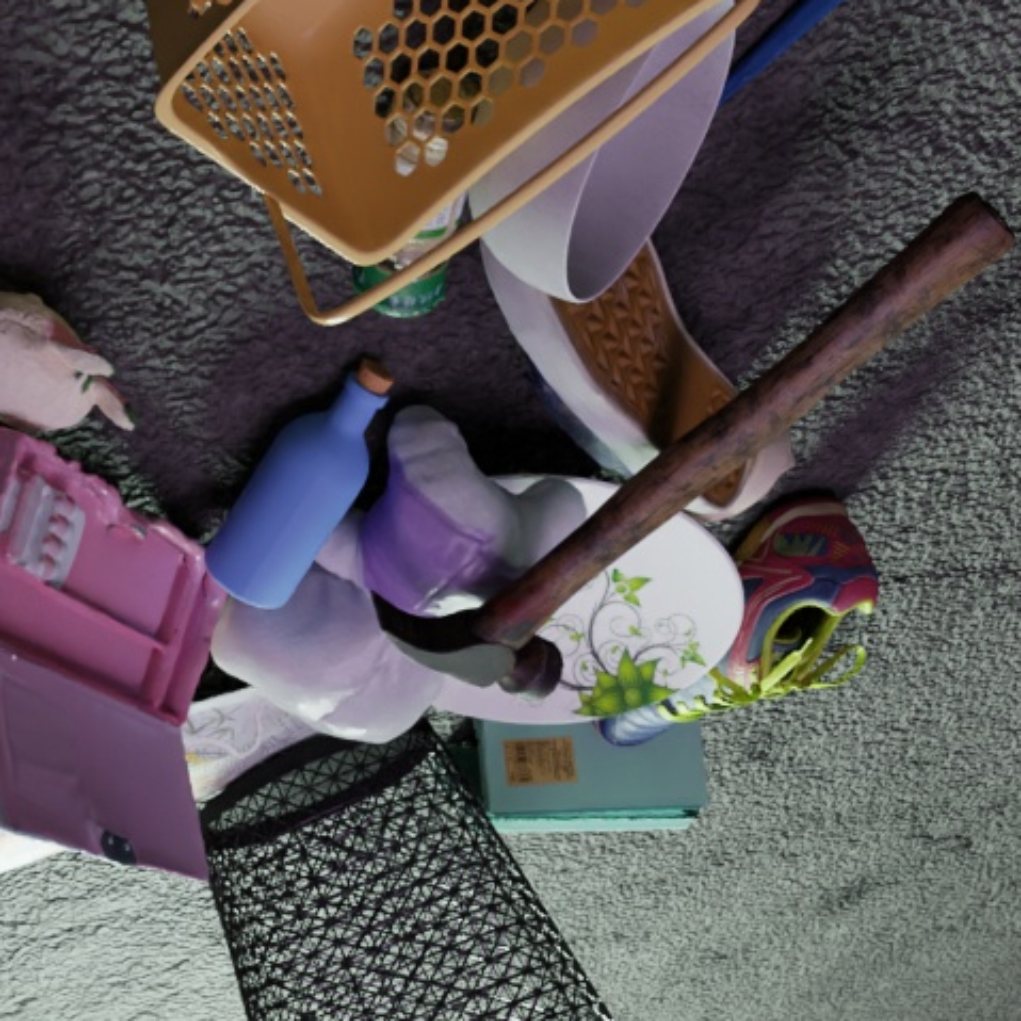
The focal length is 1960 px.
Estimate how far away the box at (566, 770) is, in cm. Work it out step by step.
Endpoints: (465, 774), (707, 777)
Actual size ≈ 16.2 cm
Size in the image = √((707 - 465)² + (777 - 774)²) = 242 px
Depth = focal length × actual size / size in the image = 1960 × 16.2 / 242 = 131.2 cm
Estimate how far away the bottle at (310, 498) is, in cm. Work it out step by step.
Endpoints: (381, 364), (227, 594)
Actual size ≈ 13.4 cm
Size in the image = √((381 - 227)² + (594 - 364)²) = 277 px
Depth = focal length × actual size / size in the image = 1960 × 13.4 / 277 = 94.8 cm
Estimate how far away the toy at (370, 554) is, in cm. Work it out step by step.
Endpoints: (445, 418), (279, 710)
Actual size ≈ 17.4 cm
Size in the image = √((445 - 279)² + (710 - 418)²) = 336 px
Depth = focal length × actual size / size in the image = 1960 × 17.4 / 336 = 101.5 cm
